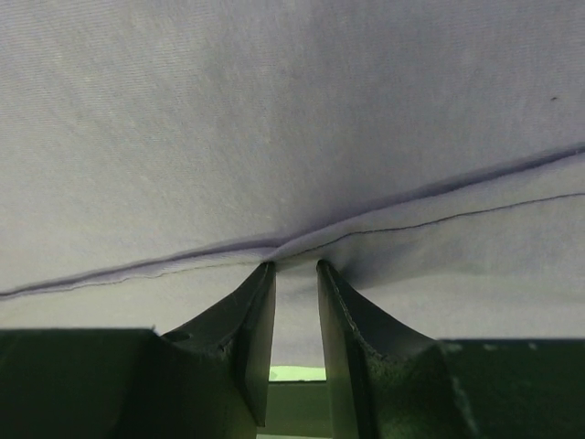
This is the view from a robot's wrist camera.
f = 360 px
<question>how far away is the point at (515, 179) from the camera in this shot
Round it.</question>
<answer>11 centimeters.</answer>
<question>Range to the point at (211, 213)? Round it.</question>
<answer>15 centimeters.</answer>
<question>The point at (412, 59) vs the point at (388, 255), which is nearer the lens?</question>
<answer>The point at (412, 59).</answer>
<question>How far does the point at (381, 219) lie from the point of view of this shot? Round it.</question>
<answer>13 centimeters.</answer>
